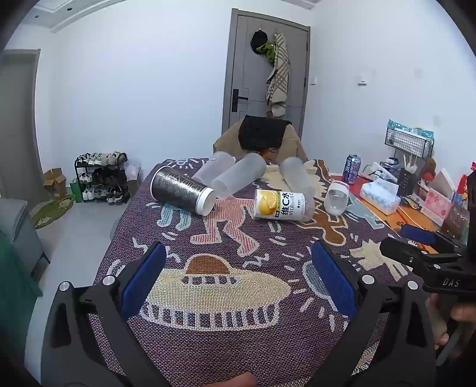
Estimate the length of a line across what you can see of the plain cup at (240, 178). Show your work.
Real size ≈ 6.7 cm
Edge pixels: (232, 166), (246, 185)
Apparent size = √((246 - 232)² + (185 - 166)²) = 24 px
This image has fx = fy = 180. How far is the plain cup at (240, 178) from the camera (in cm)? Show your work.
Depth = focal length · real size / apparent size = 180 · 6.7 / 24 = 50.2 cm
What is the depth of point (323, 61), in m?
1.31
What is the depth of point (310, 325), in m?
0.18
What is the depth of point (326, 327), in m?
0.17
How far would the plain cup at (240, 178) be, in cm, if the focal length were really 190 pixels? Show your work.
Depth = focal length · real size / apparent size = 190 · 6.7 / 24 = 53.0 cm
